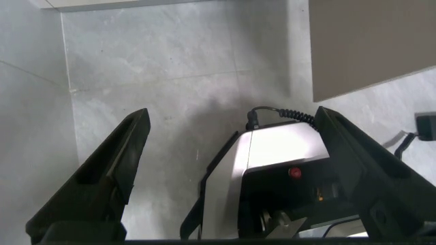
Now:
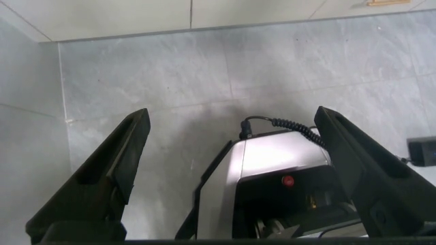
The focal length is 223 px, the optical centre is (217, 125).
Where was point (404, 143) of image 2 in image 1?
[412, 118]
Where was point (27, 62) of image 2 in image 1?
[30, 27]
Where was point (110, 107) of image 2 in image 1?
[113, 77]
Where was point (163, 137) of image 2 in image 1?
[166, 107]
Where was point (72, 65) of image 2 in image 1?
[75, 35]
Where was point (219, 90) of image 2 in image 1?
[222, 61]
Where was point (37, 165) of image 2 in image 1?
[42, 128]
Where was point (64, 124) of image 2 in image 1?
[68, 93]
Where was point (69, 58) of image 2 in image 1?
[72, 28]
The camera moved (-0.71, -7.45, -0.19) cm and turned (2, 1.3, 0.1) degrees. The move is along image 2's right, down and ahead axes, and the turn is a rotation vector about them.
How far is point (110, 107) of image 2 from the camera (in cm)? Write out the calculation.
Same point in image 1: (113, 77)
Lens distortion: small
Without the rotation = (113, 77) rotated by (-2, -1.3, -0.1) degrees = (107, 85)
Parallax in y = 85 − 107 = -22 px
Pixels from centre = 85 − 125 = -40 px
Depth = (focal length × move down − pixels from centre × move ahead) / parallax = (223 × (-7.45) − (-40) × (-0.19)) / (-22) = (-1661.35 − 7.6) / (-22) = -1668.95 / (-22) = 75.9 cm
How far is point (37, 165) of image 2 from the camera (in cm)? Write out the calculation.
Same point in image 1: (42, 128)
Lens distortion: small
Without the rotation = (42, 128) rotated by (-2, -1.3, -0.1) degrees = (33, 136)
Parallax in y = 136 − 165 = -29 px
Pixels from centre = 136 − 125 = 11 px
Depth = (focal length × move down − pixels from centre × move ahead) / parallax = (223 × (-7.45) − 11 × (-0.19)) / (-29) = (-1661.35 − (-2.09)) / (-29) = -1659.26 / (-29) = 57.2 cm
